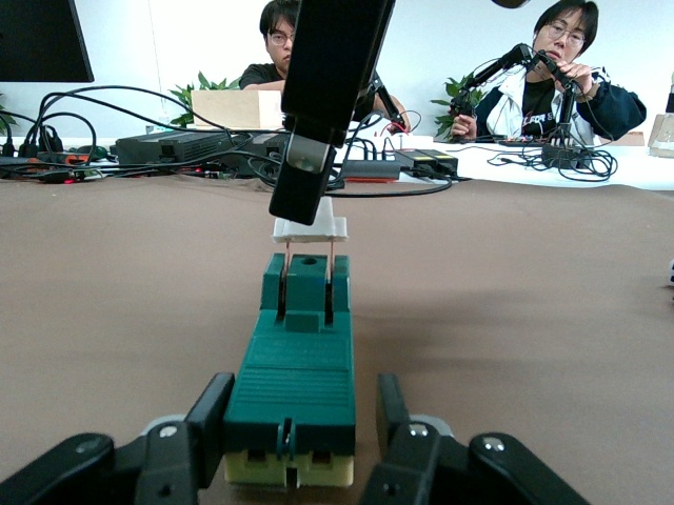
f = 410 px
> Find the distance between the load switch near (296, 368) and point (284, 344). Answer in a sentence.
I'd say 16 mm.
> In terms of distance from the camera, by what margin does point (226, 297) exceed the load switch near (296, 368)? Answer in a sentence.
Point (226, 297) sits 123 mm further back.
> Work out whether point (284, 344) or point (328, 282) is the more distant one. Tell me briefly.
Point (328, 282).
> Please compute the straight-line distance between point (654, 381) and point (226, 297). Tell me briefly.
Approximately 243 mm.
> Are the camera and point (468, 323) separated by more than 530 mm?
No
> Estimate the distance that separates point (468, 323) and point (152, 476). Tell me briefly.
Around 195 mm.
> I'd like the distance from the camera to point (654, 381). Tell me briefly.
Roughly 195 mm from the viewpoint.
